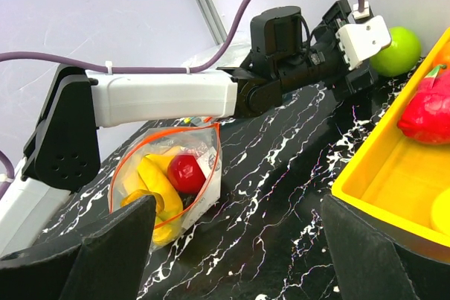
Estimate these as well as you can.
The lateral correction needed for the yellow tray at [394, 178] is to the right.
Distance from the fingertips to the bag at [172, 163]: 35.7 centimetres.
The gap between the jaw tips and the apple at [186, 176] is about 33.1 centimetres.
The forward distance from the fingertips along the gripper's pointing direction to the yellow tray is 15.4 centimetres.
